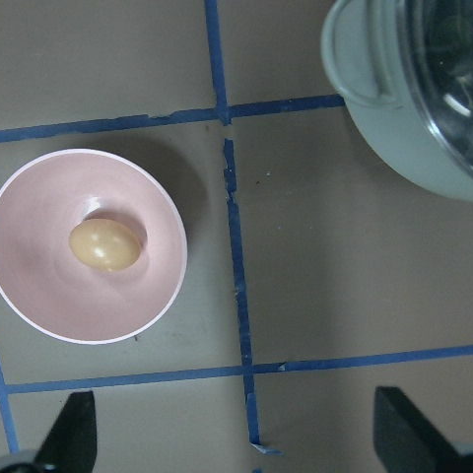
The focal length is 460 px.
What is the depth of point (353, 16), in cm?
27.2
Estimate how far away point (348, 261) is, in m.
0.407
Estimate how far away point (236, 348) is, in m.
0.429
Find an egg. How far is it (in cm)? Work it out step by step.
Pixel: (101, 243)
Opposite edges: (71, 233), (138, 255)
Size in pixels = sqrt((138 - 71)**2 + (255 - 233)**2) = 71 px
Physical size ~ 5.8 cm
Depth = focal length * physical size / size in pixels = 460 * 5.8 / 71 = 37.6 cm
